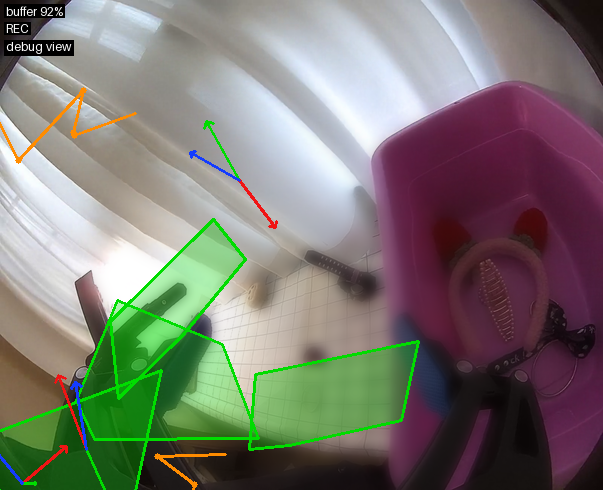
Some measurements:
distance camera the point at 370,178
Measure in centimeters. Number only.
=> 30.0
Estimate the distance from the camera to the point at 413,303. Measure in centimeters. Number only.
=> 17.6
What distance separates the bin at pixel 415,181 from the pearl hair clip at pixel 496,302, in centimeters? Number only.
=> 18.8
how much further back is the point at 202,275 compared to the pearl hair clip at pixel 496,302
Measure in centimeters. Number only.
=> 47.5
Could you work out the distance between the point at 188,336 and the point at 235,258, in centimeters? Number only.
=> 53.4
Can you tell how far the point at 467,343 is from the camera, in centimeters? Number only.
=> 22.6
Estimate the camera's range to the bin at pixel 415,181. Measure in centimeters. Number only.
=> 27.3
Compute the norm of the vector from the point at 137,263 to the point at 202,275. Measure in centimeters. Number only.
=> 24.0
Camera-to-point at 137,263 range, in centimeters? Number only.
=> 62.1
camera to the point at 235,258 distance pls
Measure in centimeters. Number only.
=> 60.3
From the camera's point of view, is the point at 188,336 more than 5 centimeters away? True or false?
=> true
